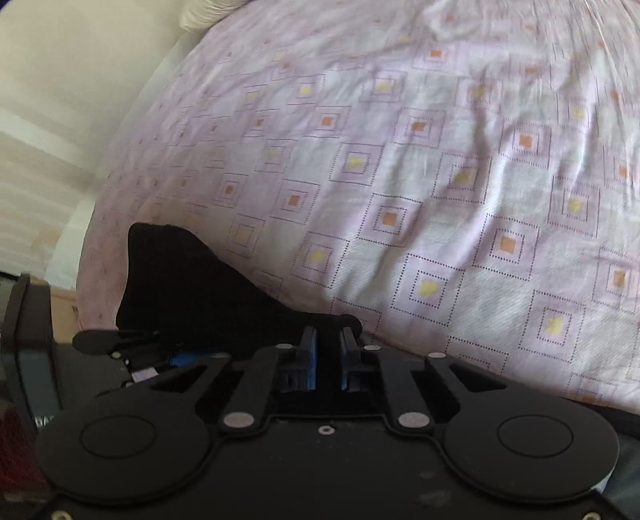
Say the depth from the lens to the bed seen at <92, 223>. 448 mm.
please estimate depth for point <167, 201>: 332 mm.
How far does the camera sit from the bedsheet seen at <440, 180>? 189 mm.
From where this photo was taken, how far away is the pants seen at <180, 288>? 234 mm.
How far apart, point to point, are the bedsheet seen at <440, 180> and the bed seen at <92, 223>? 599 mm.
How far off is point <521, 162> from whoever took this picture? 164 mm.
